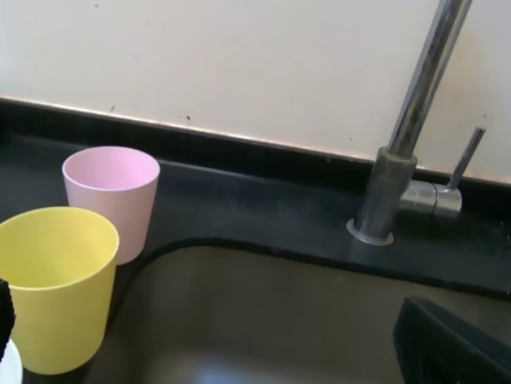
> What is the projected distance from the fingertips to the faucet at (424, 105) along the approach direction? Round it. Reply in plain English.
For the fingertips to be even with the faucet at (424, 105), the arm must advance 0.28 m.
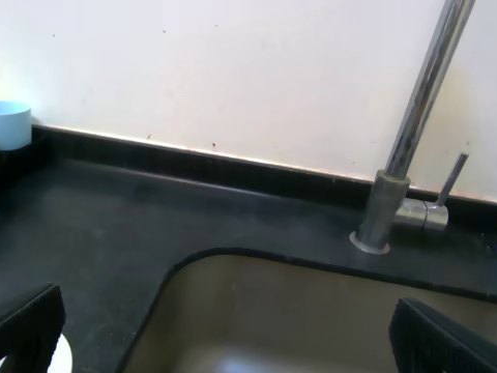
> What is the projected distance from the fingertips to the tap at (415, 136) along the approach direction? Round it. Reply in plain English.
For the fingertips to be even with the tap at (415, 136), the arm must advance 0.27 m.
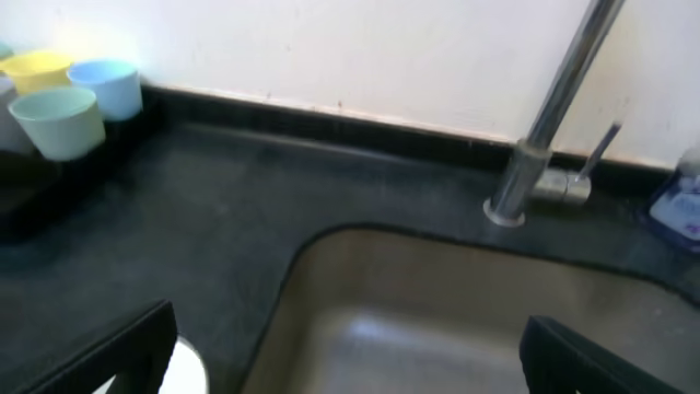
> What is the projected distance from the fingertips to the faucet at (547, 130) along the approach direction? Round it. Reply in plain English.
For the fingertips to be even with the faucet at (547, 130), the arm must advance 0.27 m.
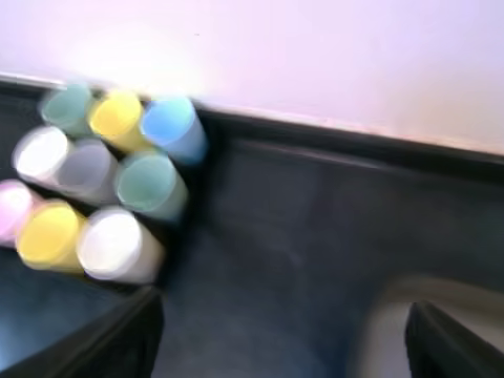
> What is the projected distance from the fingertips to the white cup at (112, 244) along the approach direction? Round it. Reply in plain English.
For the fingertips to be even with the white cup at (112, 244), the arm must advance 0.24 m.
